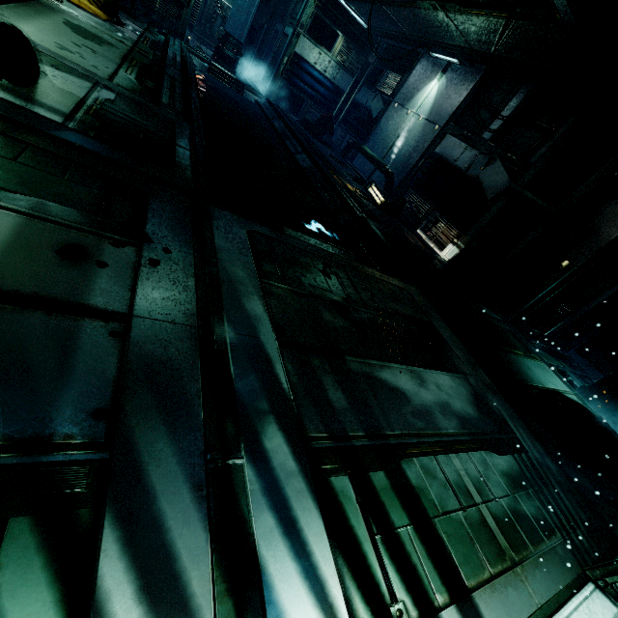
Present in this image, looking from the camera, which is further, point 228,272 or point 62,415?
point 228,272

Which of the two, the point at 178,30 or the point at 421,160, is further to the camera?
the point at 178,30

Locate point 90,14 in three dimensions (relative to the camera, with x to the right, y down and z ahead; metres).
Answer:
(-4.72, -6.37, 6.67)

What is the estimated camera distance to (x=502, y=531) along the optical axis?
2059 millimetres

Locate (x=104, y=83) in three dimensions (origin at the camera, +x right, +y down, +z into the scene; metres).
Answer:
(-2.59, -2.86, 3.92)

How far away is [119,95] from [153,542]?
16.0 ft

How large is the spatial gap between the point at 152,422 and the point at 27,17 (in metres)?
6.45

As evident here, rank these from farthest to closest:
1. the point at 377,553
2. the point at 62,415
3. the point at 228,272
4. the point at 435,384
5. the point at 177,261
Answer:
the point at 435,384, the point at 228,272, the point at 177,261, the point at 377,553, the point at 62,415

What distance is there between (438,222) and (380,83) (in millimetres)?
7909

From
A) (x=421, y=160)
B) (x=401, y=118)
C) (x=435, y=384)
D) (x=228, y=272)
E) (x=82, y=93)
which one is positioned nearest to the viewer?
(x=228, y=272)

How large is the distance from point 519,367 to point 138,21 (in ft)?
45.0

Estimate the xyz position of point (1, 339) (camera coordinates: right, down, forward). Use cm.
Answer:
(-124, 12, 125)

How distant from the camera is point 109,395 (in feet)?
4.33

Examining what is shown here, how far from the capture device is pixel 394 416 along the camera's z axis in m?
2.29

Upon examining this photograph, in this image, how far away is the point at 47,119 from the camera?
261cm

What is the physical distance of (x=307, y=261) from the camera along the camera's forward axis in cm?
344

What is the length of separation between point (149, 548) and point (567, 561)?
9.27 feet

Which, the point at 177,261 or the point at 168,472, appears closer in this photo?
the point at 168,472

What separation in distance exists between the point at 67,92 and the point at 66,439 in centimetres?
371

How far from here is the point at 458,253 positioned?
823 cm

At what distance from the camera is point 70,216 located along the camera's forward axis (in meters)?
1.94

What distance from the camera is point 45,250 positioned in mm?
1661

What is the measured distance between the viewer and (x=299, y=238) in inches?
149
